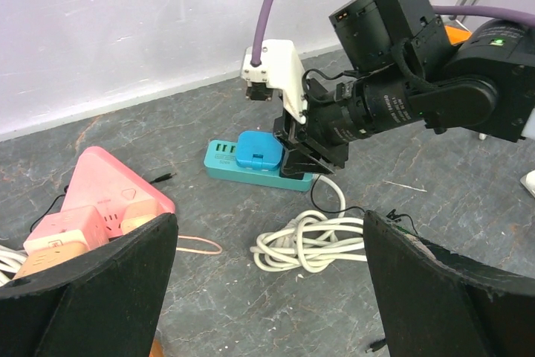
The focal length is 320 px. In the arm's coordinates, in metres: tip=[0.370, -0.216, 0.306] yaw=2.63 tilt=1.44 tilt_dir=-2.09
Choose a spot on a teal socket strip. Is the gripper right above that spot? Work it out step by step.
Teal socket strip: pixel (221, 163)
Where the gripper would land: (260, 317)
Error right in the picture ≈ -0.060 m
Error up in the picture ≈ 0.204 m
Picture right, in the arm's axes = (cos(yaw), sin(yaw)) = (cos(2.63), sin(2.63)) = (-0.872, 0.490)
Picture up, in the arm's axes = (-sin(yaw), cos(yaw)) = (-0.490, -0.872)
Move = error right * picture right + error up * picture up = -0.060 * (-0.872, 0.490) + 0.204 * (-0.490, -0.872) = (-0.048, -0.207) m
Target = tip + move = (0.370, -0.216) + (-0.048, -0.207) = (0.322, -0.423) m
Length of the move = sqrt((-0.048)^2 + (-0.207)^2) = 0.212 m
Lined up (within 0.02 m)? 0.212 >= 0.02, so no
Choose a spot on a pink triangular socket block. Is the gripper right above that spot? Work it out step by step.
Pink triangular socket block: pixel (107, 186)
Where the gripper would land: (260, 317)
Error right in the picture ≈ -0.190 m
Error up in the picture ≈ 0.136 m
Picture right, in the arm's axes = (cos(yaw), sin(yaw)) = (cos(2.63), sin(2.63)) = (-0.872, 0.490)
Picture up, in the arm's axes = (-sin(yaw), cos(yaw)) = (-0.490, -0.872)
Move = error right * picture right + error up * picture up = -0.190 * (-0.872, 0.490) + 0.136 * (-0.490, -0.872) = (0.099, -0.212) m
Target = tip + move = (0.370, -0.216) + (0.099, -0.212) = (0.469, -0.428) m
Length of the move = sqrt(0.099^2 + (-0.212)^2) = 0.234 m
Lined up (within 0.02 m)? 0.234 >= 0.02, so no
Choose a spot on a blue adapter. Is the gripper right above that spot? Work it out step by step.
Blue adapter: pixel (243, 161)
Where the gripper would land: (260, 317)
Error right in the picture ≈ -0.027 m
Error up in the picture ≈ 0.197 m
Picture right, in the arm's axes = (cos(yaw), sin(yaw)) = (cos(2.63), sin(2.63)) = (-0.872, 0.490)
Picture up, in the arm's axes = (-sin(yaw), cos(yaw)) = (-0.490, -0.872)
Move = error right * picture right + error up * picture up = -0.027 * (-0.872, 0.490) + 0.197 * (-0.490, -0.872) = (-0.073, -0.185) m
Target = tip + move = (0.370, -0.216) + (-0.073, -0.185) = (0.297, -0.401) m
Length of the move = sqrt((-0.073)^2 + (-0.185)^2) = 0.199 m
Lined up (within 0.02 m)? 0.199 >= 0.02, so no
